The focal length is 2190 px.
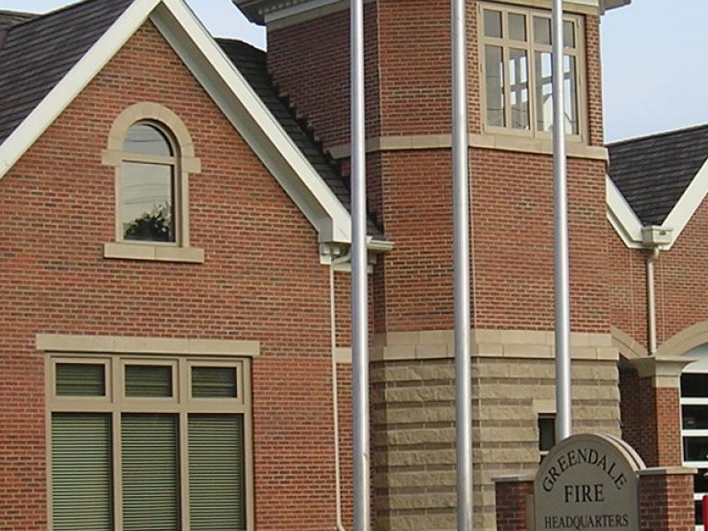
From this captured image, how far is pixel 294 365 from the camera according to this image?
27950 millimetres

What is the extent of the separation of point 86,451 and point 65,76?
4.49 metres

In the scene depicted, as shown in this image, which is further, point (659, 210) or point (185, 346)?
point (659, 210)

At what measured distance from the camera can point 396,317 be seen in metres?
29.0

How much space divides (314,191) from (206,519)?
4.42 metres

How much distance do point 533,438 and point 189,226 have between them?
563cm

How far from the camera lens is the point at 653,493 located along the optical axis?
21.7 meters

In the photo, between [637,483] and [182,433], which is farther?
[182,433]

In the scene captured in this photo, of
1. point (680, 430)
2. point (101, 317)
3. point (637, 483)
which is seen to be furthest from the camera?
point (680, 430)

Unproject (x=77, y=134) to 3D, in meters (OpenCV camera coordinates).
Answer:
(-3.32, -1.58, 26.43)

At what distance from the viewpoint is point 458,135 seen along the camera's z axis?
23.6 metres

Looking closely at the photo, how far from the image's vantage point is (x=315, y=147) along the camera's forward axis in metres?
30.3

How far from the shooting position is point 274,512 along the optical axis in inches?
1086

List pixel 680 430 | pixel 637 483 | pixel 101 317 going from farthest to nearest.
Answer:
pixel 680 430, pixel 101 317, pixel 637 483

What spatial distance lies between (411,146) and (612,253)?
6.70 metres

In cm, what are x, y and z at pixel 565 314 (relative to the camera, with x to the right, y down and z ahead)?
(235, 55, 2423)

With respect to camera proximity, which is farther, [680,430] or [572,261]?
[680,430]

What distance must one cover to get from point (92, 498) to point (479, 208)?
21.3ft

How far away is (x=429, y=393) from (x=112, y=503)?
4.76 m

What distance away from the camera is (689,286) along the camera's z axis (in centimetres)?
3595

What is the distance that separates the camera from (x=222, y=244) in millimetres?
27467

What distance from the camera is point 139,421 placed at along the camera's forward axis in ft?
87.7

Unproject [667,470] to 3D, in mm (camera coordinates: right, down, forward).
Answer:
(3129, 2046, 21725)
